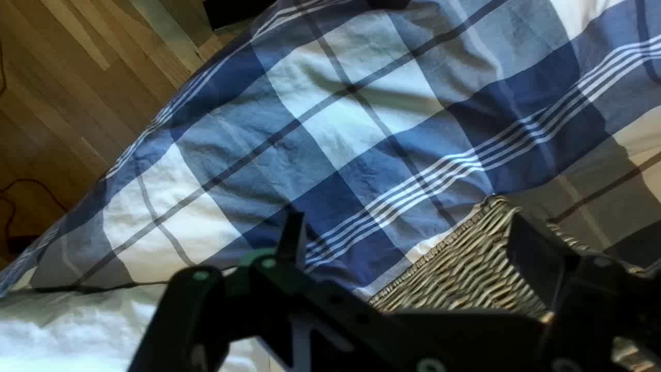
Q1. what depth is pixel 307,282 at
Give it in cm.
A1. 10.1 centimetres

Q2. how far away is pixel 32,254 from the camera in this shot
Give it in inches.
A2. 21.4 inches

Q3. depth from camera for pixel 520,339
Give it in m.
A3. 0.087 metres

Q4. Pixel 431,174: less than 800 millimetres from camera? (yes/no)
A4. Yes

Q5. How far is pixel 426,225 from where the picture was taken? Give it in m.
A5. 0.494 metres

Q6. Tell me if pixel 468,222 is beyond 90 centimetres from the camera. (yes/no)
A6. No

